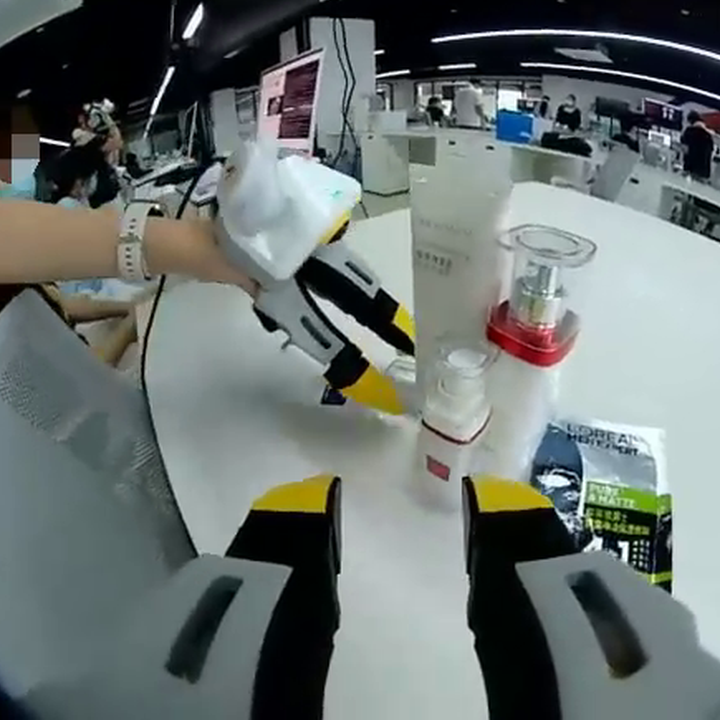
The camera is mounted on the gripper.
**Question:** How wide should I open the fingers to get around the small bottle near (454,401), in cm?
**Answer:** Just about 2.9 cm.

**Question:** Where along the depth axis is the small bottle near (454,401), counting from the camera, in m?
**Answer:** The depth is 0.148 m.

